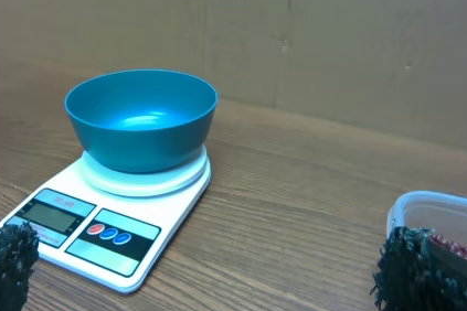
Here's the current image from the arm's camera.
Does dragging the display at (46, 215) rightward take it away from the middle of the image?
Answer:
no
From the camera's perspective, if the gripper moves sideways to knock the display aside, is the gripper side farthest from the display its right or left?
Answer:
right
